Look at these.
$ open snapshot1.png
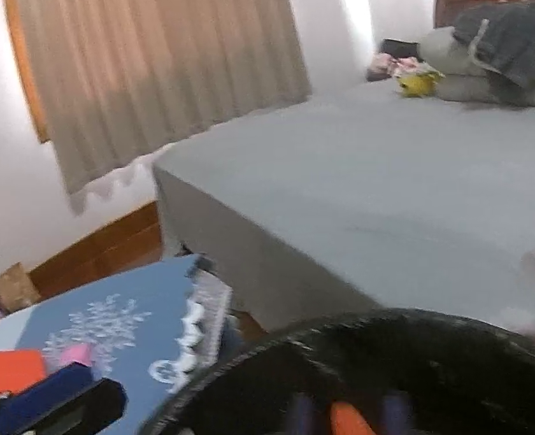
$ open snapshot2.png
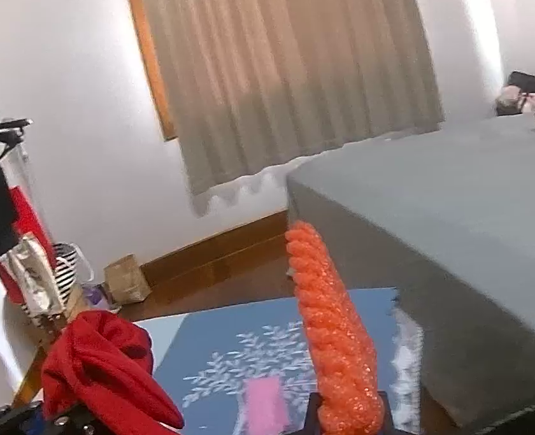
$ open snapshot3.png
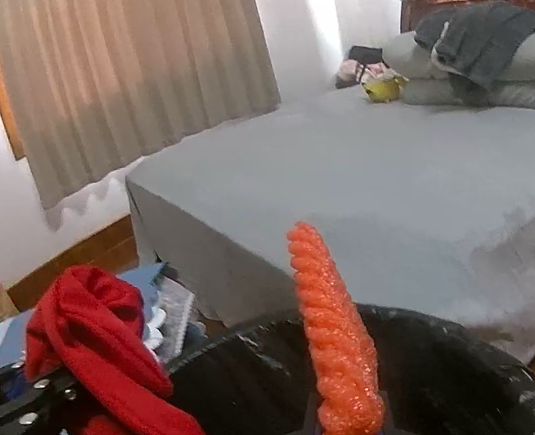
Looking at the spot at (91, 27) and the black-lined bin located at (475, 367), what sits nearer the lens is the black-lined bin located at (475, 367).
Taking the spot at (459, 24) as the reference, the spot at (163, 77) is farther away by one hundred eleven centimetres.
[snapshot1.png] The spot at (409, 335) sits twenty-seven centimetres from the camera.
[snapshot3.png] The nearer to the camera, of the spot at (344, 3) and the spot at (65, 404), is the spot at (65, 404).
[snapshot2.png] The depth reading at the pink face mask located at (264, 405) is thirty-four centimetres.
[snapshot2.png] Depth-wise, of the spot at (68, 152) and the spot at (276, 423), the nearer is the spot at (276, 423).
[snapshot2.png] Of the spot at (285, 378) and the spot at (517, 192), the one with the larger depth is the spot at (517, 192).
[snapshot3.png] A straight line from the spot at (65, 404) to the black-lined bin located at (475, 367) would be twenty-four centimetres long.
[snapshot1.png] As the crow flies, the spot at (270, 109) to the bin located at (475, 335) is two hundred thirty-eight centimetres.
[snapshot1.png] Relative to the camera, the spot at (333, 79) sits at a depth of two hundred seventy-one centimetres.
